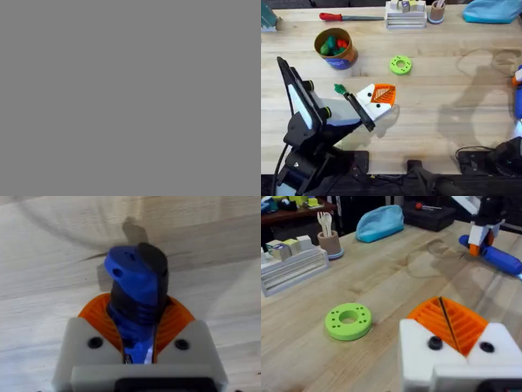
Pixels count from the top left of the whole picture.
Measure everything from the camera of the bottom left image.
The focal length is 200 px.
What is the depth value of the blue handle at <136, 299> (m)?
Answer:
Close to 0.152 m.
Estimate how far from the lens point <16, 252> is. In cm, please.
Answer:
It's 18.6 cm away.
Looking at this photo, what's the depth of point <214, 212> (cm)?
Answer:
Looks like 16.1 cm.
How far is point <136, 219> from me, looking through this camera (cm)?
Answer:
Around 16.5 cm.
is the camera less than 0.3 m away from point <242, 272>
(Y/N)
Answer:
Y
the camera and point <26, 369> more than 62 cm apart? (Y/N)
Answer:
N
